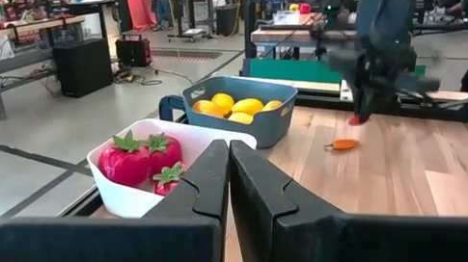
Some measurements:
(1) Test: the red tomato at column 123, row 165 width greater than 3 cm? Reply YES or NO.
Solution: YES.
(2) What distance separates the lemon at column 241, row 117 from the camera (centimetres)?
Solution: 55.5
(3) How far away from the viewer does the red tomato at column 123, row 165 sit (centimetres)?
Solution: 38.5
